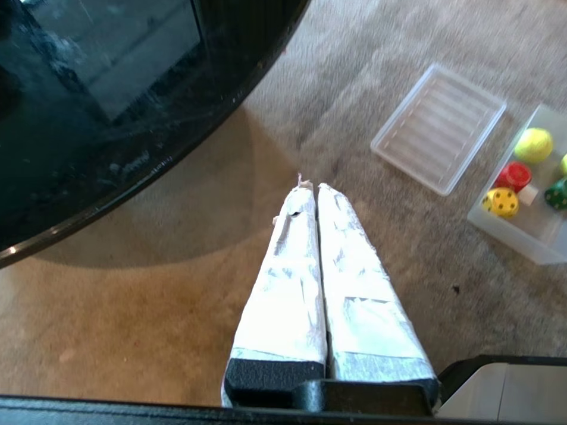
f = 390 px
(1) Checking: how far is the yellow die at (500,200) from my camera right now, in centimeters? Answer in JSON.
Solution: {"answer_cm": 71}
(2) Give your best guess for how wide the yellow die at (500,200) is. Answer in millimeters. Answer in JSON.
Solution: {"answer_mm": 60}
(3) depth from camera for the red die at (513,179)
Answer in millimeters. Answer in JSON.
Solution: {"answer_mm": 728}
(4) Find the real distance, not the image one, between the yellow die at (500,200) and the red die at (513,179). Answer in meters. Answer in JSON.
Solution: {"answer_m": 0.06}
